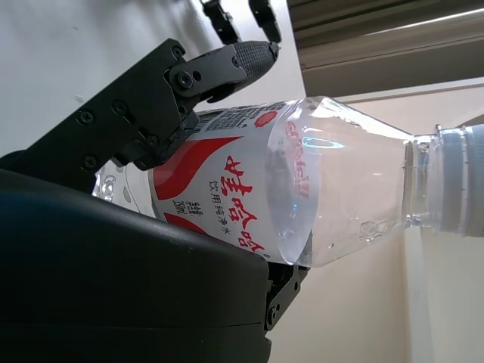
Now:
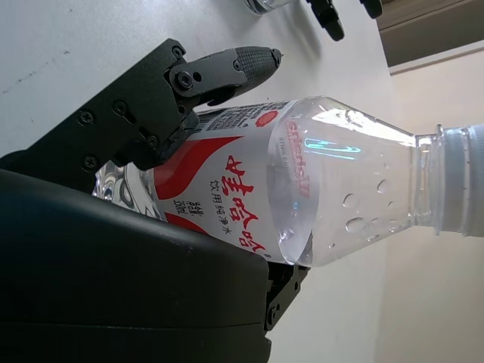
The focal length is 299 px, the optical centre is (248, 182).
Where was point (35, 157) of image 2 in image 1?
on the gripper
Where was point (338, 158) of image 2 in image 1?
moved
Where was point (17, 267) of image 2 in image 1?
on the gripper
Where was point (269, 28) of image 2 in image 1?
[143, 24]
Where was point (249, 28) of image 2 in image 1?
[110, 15]
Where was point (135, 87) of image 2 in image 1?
on the gripper
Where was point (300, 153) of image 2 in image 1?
moved
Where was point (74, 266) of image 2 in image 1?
on the gripper
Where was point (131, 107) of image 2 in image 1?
on the gripper
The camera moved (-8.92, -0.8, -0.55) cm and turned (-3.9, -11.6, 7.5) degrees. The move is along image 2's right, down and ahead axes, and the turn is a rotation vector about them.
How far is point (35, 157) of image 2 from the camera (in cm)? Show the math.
In image 1: it moves with the camera, so can't triangulate
Depth ≈ 6.5 cm
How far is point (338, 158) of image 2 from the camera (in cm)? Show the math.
In image 1: it moved, so can't triangulate
Depth ≈ 9.0 cm
